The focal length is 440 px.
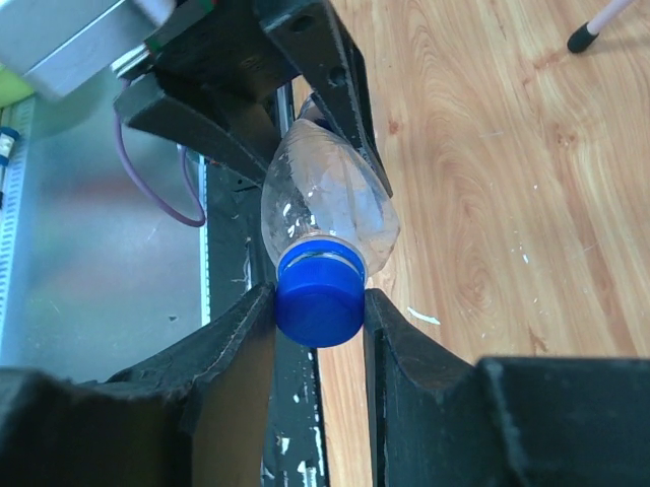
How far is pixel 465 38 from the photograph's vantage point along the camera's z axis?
47.5 centimetres

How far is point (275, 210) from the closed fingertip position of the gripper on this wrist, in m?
0.044

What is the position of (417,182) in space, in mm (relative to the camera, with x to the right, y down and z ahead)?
(96, -63, 448)

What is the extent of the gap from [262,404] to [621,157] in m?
0.401

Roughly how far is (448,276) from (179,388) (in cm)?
37.2

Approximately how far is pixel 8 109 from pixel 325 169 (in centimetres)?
84.7

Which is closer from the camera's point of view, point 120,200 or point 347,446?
point 347,446

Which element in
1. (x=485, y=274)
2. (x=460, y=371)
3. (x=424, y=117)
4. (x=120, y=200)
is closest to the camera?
(x=460, y=371)

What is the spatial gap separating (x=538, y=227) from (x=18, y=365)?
25.91 inches

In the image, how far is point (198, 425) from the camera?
0.071 metres

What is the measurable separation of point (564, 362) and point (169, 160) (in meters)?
0.613

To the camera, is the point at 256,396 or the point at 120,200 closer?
the point at 256,396

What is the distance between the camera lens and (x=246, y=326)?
10.5 cm

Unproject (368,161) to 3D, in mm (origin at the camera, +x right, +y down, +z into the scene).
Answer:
(21, -38, 205)

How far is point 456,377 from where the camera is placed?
2.81 inches

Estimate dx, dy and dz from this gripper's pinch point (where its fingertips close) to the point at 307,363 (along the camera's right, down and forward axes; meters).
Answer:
(-0.016, 0.103, 0.289)

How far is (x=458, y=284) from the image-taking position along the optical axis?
1.325ft

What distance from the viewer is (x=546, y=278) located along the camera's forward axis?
14.81 inches

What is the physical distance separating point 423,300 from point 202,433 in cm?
35.9

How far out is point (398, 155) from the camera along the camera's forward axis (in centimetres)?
46.5

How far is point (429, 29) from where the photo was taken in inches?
19.51

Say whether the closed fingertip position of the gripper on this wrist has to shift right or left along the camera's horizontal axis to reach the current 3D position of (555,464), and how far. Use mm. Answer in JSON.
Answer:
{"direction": "right", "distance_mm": 18}

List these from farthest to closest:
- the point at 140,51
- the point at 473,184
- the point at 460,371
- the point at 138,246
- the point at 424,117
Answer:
the point at 138,246 → the point at 424,117 → the point at 473,184 → the point at 140,51 → the point at 460,371

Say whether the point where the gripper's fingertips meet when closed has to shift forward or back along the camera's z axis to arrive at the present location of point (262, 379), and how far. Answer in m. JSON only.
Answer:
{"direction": "back", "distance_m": 0.026}

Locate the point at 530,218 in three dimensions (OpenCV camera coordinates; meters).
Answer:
(0.190, -0.023, 0.395)

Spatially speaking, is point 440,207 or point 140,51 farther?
point 440,207

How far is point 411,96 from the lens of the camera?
18.89 inches
